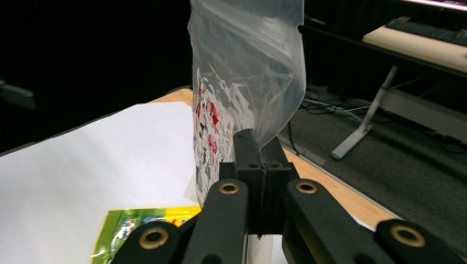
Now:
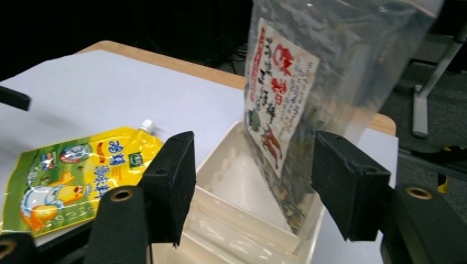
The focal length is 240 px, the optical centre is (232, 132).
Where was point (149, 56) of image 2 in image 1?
hidden
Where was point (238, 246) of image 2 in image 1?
out of view
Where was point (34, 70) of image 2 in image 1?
[126, 113]
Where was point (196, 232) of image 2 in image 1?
out of view
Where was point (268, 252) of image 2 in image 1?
out of view
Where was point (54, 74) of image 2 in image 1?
[141, 121]
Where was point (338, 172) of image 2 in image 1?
on the gripper
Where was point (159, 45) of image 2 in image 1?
hidden
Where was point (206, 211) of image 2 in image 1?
out of view
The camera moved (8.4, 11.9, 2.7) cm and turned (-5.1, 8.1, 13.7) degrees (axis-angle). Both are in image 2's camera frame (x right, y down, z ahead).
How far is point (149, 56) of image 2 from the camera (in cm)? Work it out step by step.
Same point in image 1: hidden, so can't triangulate
Depth by eye ≈ 63.5 cm
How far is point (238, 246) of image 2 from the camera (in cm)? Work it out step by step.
Same point in image 1: out of view, so can't triangulate
Depth by eye ≈ 26.6 cm
